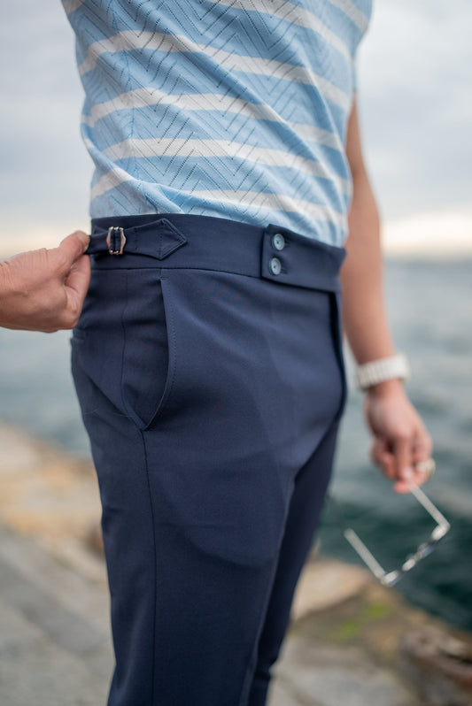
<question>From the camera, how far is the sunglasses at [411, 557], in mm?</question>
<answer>1442</answer>
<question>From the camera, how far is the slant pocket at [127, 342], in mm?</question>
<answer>1134</answer>
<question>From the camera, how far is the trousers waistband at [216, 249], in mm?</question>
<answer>1112</answer>
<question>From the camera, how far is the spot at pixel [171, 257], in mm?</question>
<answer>1105</answer>
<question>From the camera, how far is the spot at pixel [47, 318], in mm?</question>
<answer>1151</answer>
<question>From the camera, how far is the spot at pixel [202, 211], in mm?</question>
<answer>1127</answer>
